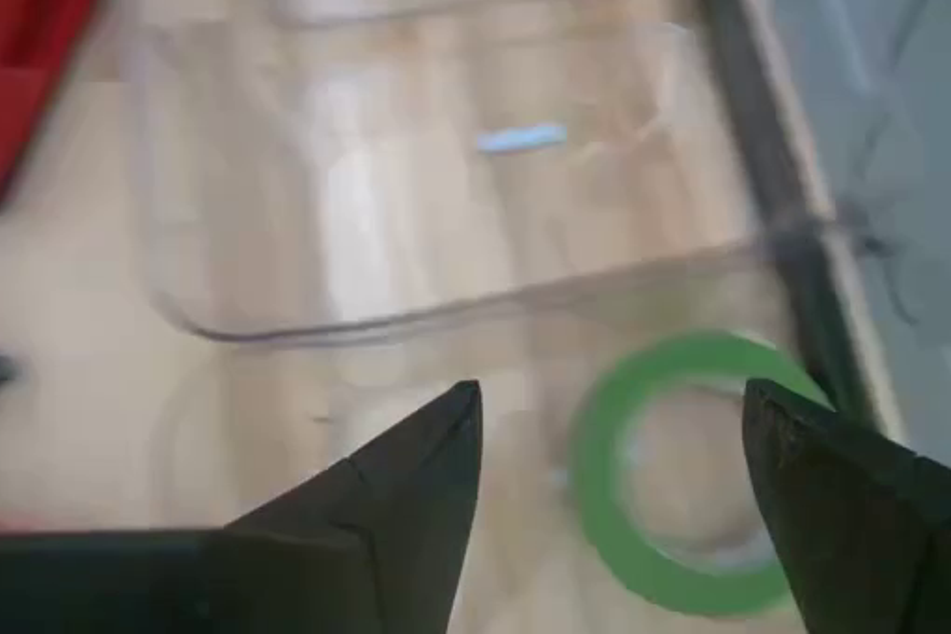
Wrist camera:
- the green tape roll vertical displacement from TCP boresight, wrist camera: Down: 147 mm
- sideways offset of the green tape roll from fingertips: Right: 48 mm
